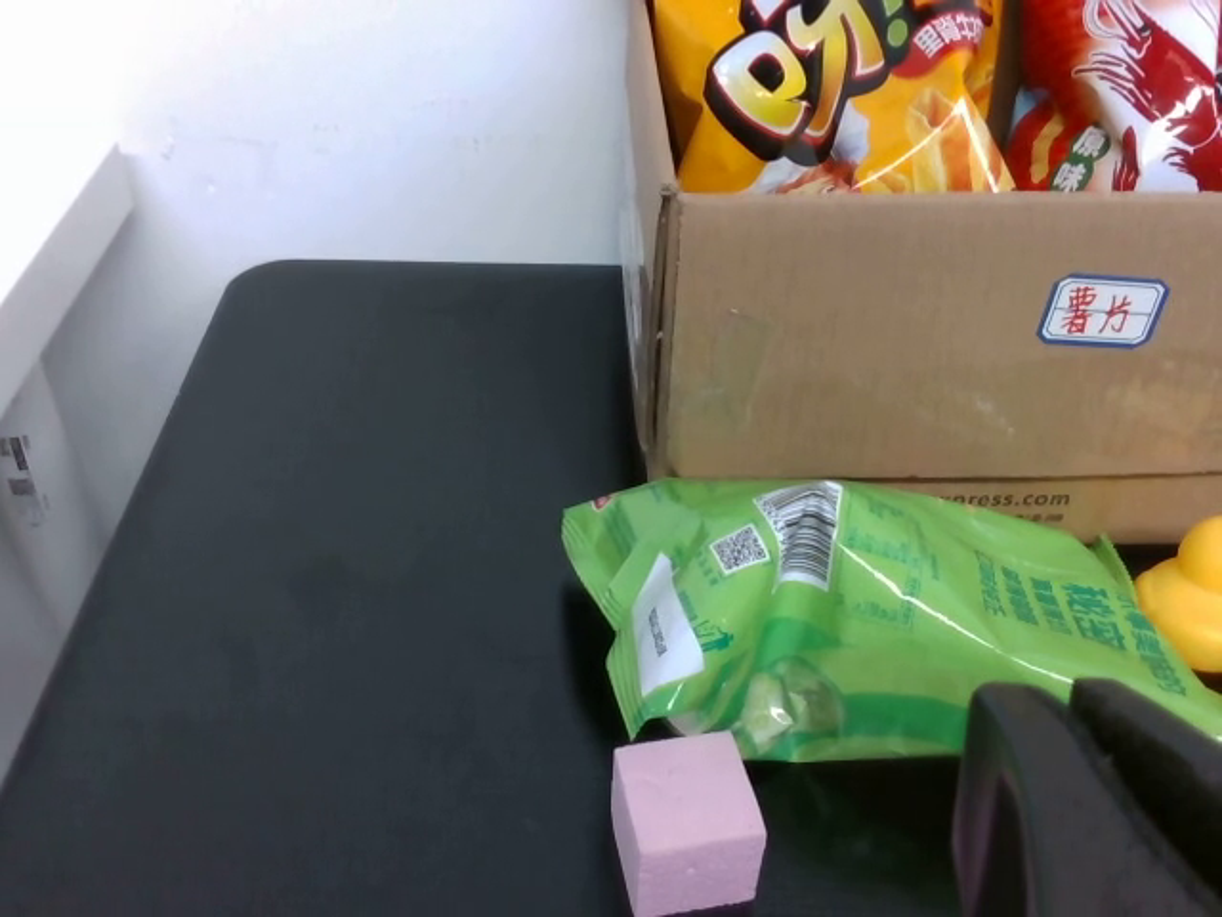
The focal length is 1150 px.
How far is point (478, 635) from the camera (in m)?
0.420
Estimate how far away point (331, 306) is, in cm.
59.3
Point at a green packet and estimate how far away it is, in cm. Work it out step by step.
Location: (862, 619)
Edges: (606, 620), (1148, 620)
Apparent size = 1148 - 606 = 542 px
Actual size ≈ 17.0 cm
Depth = focal length * actual size / apparent size = 1150 * 17.0 / 542 = 36.1 cm
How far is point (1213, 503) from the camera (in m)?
0.440
